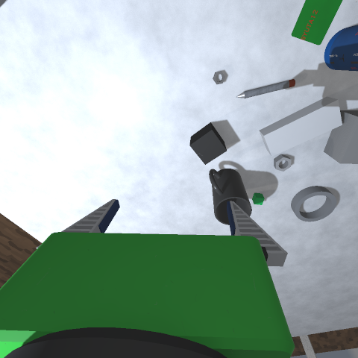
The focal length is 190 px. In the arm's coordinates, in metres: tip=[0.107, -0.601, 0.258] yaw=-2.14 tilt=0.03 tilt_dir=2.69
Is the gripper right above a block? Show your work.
Block: pixel (207, 143)
Where the gripper would land: (190, 114)
Error right in the image ≈ 0.034 m
Error up in the image ≈ -0.041 m
Image right, in the arm's axes = (cos(yaw), sin(yaw)) = (cos(-2.14), sin(-2.14)) = (-0.539, -0.842)
Image up, in the arm's axes = (-sin(yaw), cos(yaw)) = (0.842, -0.539)
Move = error right · image right + error up · image up = 0.034 · (-0.539, -0.842) + (-0.041) · (0.842, -0.539) = (-0.053, -0.007) m
Goal = tip + move = (0.107, -0.601) + (-0.053, -0.007) = (0.054, -0.608) m
Distance to move = √((-0.053)² + (-0.007)²) = 0.053 m
Lined up (within 0.02 m)? 0.053 ≥ 0.02, so no
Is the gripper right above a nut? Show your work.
Nut: pixel (222, 79)
Where the gripper would land: (190, 114)
Error right in the image ≈ 0.059 m
Error up in the image ≈ 0.062 m
Image right, in the arm's axes = (cos(yaw), sin(yaw)) = (cos(-2.14), sin(-2.14)) = (-0.539, -0.842)
Image up, in the arm's axes = (-sin(yaw), cos(yaw)) = (0.842, -0.539)
Move = error right · image right + error up · image up = 0.059 · (-0.539, -0.842) + 0.062 · (0.842, -0.539) = (0.020, -0.083) m
Goal = tip + move = (0.107, -0.601) + (0.020, -0.083) = (0.127, -0.684) m
Distance to move = √(0.020² + (-0.083)²) = 0.085 m
Lined up (within 0.02 m)? 0.085 ≥ 0.02, so no
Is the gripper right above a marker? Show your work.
Marker: pixel (267, 89)
Where the gripper would land: (190, 114)
Error right in the image ≈ 0.140 m
Error up in the image ≈ 0.048 m
Image right, in the arm's axes = (cos(yaw), sin(yaw)) = (cos(-2.14), sin(-2.14)) = (-0.539, -0.842)
Image up, in the arm's axes = (-sin(yaw), cos(yaw)) = (0.842, -0.539)
Move = error right · image right + error up · image up = 0.140 · (-0.539, -0.842) + 0.048 · (0.842, -0.539) = (-0.035, -0.144) m
Goal = tip + move = (0.107, -0.601) + (-0.035, -0.144) = (0.072, -0.745) m
Distance to move = √((-0.035)² + (-0.144)²) = 0.148 m
Lined up (within 0.02 m)? 0.148 ≥ 0.02, so no
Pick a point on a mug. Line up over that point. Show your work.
Mug: pixel (228, 190)
Where the gripper would land: (190, 114)
Error right in the image ≈ 0.076 m
Error up in the image ≈ -0.125 m
Image right, in the arm's axes = (cos(yaw), sin(yaw)) = (cos(-2.14), sin(-2.14)) = (-0.539, -0.842)
Image up, in the arm's axes = (-sin(yaw), cos(yaw)) = (0.842, -0.539)
Move = error right · image right + error up · image up = 0.076 · (-0.539, -0.842) + (-0.125) · (0.842, -0.539) = (-0.146, 0.003) m
Goal = tip + move = (0.107, -0.601) + (-0.146, 0.003) = (-0.039, -0.598) m
Distance to move = √((-0.146)² + 0.003²) = 0.146 m
Lined up before the move (within 0.02 m)? 0.146 ≥ 0.02, so no
